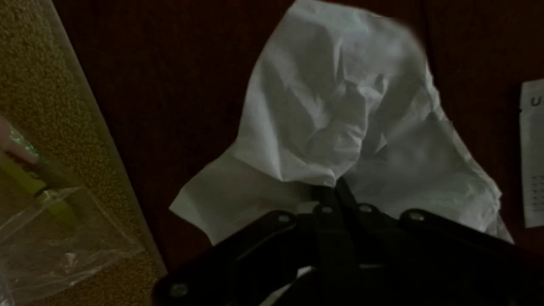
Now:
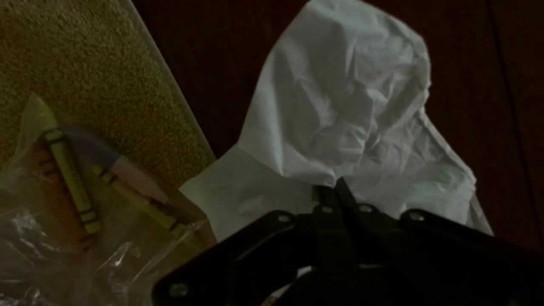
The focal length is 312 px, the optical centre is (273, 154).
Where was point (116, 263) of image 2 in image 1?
out of view
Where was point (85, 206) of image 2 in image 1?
out of view
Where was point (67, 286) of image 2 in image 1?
out of view
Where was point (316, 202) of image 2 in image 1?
on the gripper
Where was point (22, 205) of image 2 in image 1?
out of view
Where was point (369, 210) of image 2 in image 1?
on the gripper
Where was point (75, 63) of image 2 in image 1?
out of view
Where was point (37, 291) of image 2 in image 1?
out of view
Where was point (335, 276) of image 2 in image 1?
on the gripper
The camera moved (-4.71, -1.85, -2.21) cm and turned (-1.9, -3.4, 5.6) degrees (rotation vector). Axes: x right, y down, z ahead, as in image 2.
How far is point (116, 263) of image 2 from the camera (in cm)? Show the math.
Match in image 1: out of view, so can't triangulate
Estimated depth ≈ 19.1 cm
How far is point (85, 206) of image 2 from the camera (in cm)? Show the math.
Match in image 1: out of view, so can't triangulate
Estimated depth ≈ 18.7 cm
